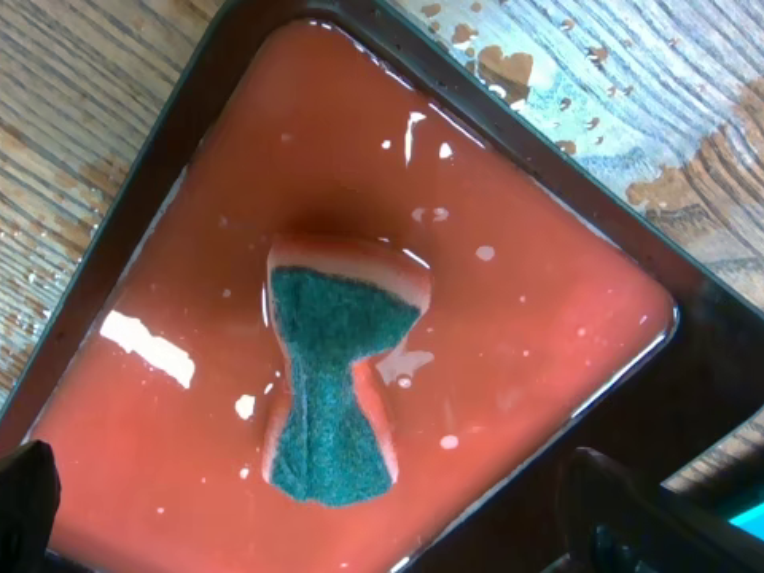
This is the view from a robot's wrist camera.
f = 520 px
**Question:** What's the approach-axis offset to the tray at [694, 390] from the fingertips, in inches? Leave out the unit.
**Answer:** 2.6

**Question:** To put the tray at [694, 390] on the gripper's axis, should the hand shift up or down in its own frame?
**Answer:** down

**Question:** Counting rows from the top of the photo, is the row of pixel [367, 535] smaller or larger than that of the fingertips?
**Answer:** Larger

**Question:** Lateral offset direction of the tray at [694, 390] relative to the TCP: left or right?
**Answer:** right

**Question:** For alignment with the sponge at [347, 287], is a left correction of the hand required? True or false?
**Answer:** False

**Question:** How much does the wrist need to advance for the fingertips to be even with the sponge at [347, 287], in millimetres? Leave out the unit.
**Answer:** 67

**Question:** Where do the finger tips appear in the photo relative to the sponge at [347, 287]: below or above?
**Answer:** Below

